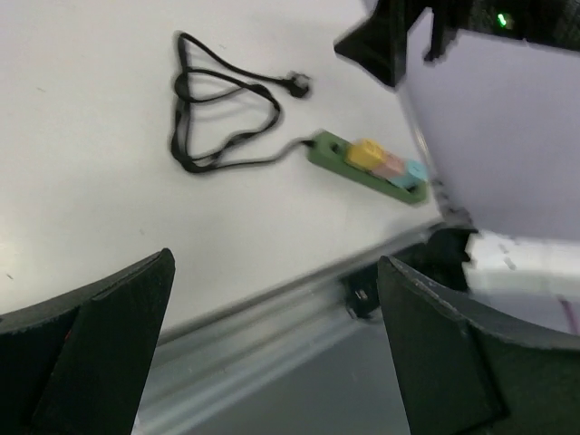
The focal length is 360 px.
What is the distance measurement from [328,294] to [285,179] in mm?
174

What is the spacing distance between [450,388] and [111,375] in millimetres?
90

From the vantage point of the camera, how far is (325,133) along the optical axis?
1.763 feet

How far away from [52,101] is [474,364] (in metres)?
0.442

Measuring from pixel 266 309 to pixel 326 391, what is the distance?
0.448 feet

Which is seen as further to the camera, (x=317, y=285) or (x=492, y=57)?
(x=492, y=57)

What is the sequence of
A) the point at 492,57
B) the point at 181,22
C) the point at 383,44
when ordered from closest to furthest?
1. the point at 383,44
2. the point at 181,22
3. the point at 492,57

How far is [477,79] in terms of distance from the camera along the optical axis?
66.5cm

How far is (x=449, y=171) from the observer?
75.6 centimetres

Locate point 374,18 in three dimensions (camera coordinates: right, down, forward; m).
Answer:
(0.071, -0.167, 0.292)

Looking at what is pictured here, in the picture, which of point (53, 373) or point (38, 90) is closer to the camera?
point (53, 373)

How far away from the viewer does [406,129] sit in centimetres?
70.7

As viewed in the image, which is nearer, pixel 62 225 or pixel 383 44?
pixel 383 44

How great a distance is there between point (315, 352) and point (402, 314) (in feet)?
1.244

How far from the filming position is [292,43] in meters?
0.586

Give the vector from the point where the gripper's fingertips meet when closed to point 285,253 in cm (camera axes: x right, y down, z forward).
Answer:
(0.2, 2.8, 33.2)

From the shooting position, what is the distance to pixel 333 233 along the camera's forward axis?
53.6cm

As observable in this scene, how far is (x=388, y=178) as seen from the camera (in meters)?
0.564

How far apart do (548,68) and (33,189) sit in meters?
0.749

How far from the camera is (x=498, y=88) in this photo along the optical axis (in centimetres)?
64.0

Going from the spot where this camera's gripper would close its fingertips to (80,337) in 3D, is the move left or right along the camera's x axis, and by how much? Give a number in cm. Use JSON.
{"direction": "left", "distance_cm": 4.4}

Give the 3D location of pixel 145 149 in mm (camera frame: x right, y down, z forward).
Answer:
(-167, -82, 411)

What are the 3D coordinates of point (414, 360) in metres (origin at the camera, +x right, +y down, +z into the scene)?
(0.038, 0.042, 0.105)

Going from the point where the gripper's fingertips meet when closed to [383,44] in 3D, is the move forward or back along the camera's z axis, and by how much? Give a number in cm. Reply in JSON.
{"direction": "forward", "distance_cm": 15.7}

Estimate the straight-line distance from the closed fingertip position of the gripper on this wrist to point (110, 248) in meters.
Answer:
0.282

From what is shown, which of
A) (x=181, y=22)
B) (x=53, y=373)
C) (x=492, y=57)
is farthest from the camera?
(x=492, y=57)

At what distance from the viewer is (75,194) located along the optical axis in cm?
36.1
